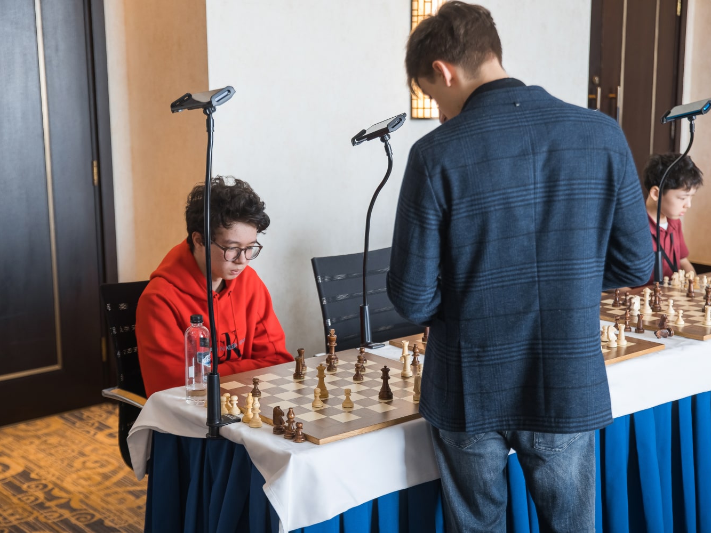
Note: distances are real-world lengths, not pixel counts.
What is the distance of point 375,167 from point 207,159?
6.73ft

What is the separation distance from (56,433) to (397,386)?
7.16 ft

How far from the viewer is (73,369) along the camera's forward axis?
354cm

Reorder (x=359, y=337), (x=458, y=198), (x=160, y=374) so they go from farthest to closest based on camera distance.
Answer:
(x=359, y=337), (x=160, y=374), (x=458, y=198)

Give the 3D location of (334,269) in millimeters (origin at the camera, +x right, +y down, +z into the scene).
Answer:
(-74, 12, 2599)

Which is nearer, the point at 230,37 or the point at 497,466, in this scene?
the point at 497,466

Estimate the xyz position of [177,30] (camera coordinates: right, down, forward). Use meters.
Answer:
(-0.74, -0.98, 3.02)

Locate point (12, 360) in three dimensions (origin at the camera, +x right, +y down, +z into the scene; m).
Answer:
(-1.59, 0.44, 3.36)

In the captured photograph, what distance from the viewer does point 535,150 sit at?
46.7 inches

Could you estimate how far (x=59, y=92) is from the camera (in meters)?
3.34

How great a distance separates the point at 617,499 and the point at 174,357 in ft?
3.91

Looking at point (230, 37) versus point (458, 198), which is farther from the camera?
point (230, 37)

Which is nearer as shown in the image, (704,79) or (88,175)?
(88,175)

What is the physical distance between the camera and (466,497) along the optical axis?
4.54ft

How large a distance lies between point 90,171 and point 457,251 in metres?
2.71

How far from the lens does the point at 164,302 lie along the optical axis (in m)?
1.99

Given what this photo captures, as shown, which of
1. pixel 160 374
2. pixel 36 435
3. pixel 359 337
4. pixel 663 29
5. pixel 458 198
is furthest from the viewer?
pixel 663 29

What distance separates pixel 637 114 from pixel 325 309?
10.8ft

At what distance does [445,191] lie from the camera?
1189 mm

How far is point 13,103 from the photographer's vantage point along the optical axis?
10.6 feet

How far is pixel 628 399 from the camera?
1797 mm

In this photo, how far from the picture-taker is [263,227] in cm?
207

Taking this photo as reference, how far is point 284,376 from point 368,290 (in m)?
0.90
